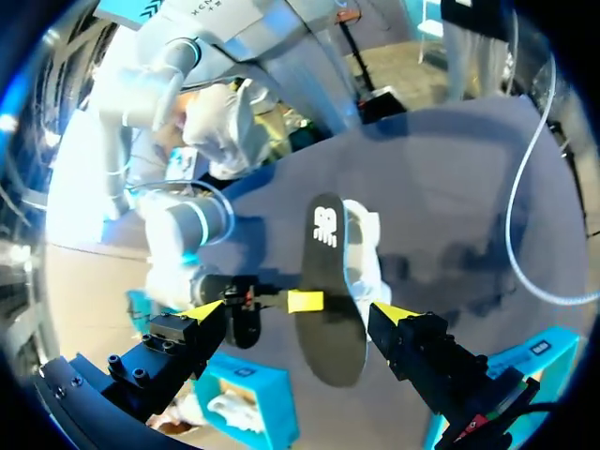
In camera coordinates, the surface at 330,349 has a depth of 8.1 inches.
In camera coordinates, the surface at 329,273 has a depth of 9.1 inches.
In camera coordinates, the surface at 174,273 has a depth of 11.7 inches.
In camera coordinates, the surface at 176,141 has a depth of 57.6 inches.
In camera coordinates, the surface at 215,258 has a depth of 27.3 inches.
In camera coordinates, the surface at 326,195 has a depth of 10.8 inches.
